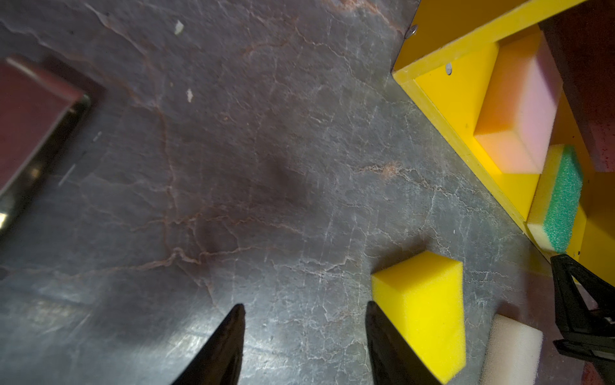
Query: Give me the range from the camera to the spot at (x=49, y=125). Answer in a sentence.
Result: It's roughly 7.4 cm from the lens.
Query: What's the distance to the spot at (x=140, y=250) from the camera position? Tell me briefly.
Result: Looks like 9.9 cm.
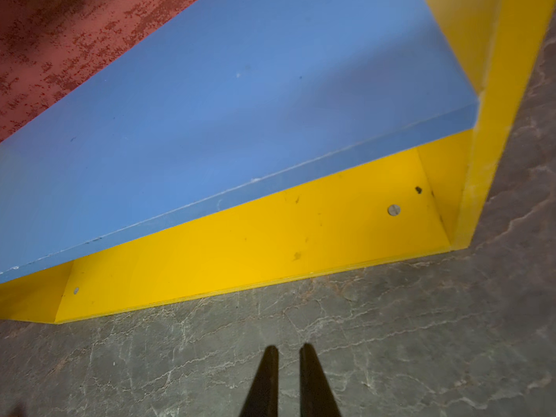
Query: Give me the range from the camera to the spot at (x=90, y=58). Answer in a sentence.
Result: It's roughly 40.1 cm from the lens.
Query: What's the distance to the spot at (x=489, y=271) from the camera position? Tell me briefly.
Result: Looks like 17.7 cm.
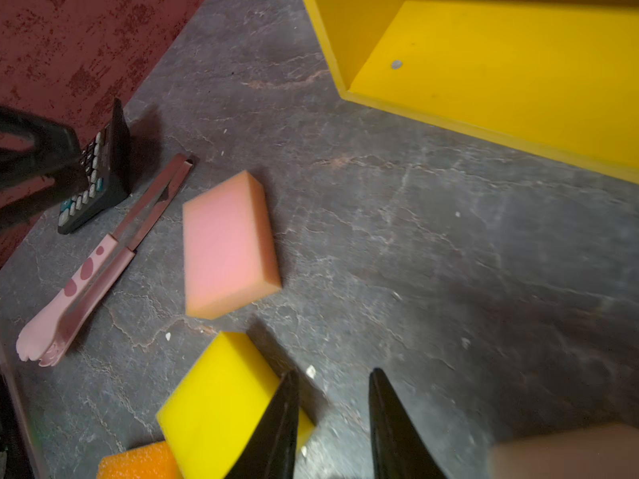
Query: Give me the range from the camera to the spot at (x=495, y=337). Answer in a sentence.
Result: It's roughly 15.8 cm from the lens.
Query: What's the distance to the spot at (x=124, y=364) from the camera position? Tell me briefly.
Result: Looks like 26.0 cm.
